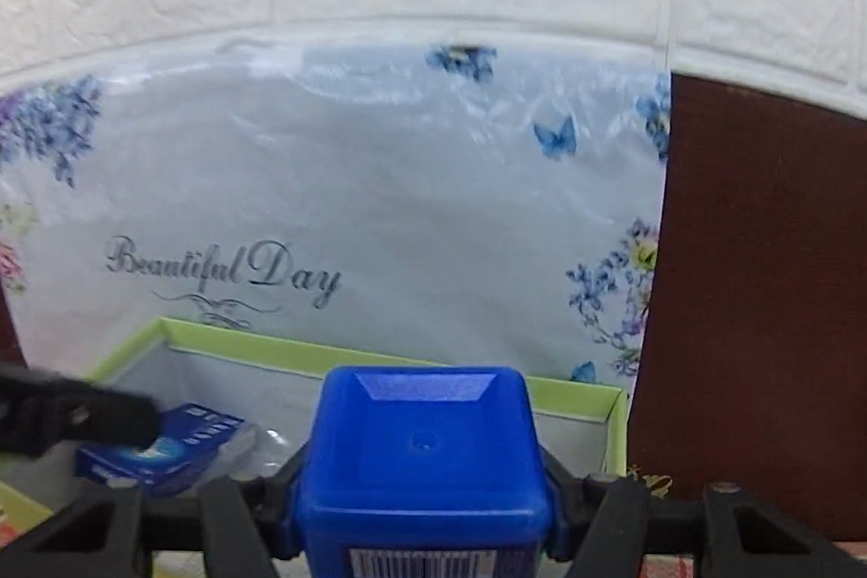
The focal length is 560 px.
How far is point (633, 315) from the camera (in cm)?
24.7
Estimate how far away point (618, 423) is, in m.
0.236
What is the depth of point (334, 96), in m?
0.246
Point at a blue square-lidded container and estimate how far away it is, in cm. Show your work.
Pixel: (420, 499)
Edge pixels: (298, 485), (547, 485)
Span in pixels = 547 - 298 = 249 px
Actual span: about 4.7 cm
Distance from the camera = focal length * actual span / span in pixels = 560 * 4.7 / 249 = 10.6 cm
